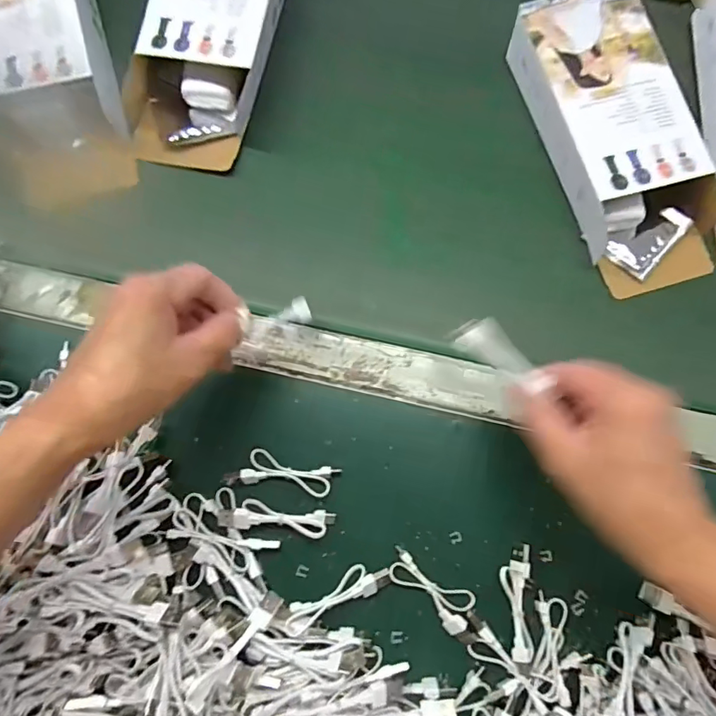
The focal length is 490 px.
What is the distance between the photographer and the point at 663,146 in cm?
37.7

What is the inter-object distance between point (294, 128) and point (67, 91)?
181mm

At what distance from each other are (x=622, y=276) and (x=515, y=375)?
6.52 inches

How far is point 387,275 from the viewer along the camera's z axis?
0.54 meters

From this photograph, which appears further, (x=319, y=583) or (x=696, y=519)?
(x=319, y=583)

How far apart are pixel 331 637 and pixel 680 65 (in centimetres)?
58.5

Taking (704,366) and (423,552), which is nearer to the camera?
(423,552)

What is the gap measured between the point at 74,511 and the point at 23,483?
0.383 ft

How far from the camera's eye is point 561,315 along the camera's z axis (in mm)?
528

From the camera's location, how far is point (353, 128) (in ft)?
1.55

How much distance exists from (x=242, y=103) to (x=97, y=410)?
30.2 cm

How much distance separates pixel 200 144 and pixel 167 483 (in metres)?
0.29

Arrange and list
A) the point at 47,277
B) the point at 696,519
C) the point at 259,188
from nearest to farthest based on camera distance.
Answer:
1. the point at 696,519
2. the point at 47,277
3. the point at 259,188

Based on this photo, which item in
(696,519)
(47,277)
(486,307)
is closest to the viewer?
(696,519)

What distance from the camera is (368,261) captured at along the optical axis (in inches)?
20.76

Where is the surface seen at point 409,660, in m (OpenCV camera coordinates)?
(0.036, 0.207, 0.327)

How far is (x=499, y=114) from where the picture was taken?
46.9cm

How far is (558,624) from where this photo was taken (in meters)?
0.33

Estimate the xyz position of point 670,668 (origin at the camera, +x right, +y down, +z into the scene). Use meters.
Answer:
(0.207, 0.206, 0.310)

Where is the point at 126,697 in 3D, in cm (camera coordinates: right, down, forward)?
(-14.1, 20.7, 29.7)

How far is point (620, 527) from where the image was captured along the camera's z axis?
24.0 centimetres

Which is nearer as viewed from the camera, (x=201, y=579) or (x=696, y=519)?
(x=696, y=519)

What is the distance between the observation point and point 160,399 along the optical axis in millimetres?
274
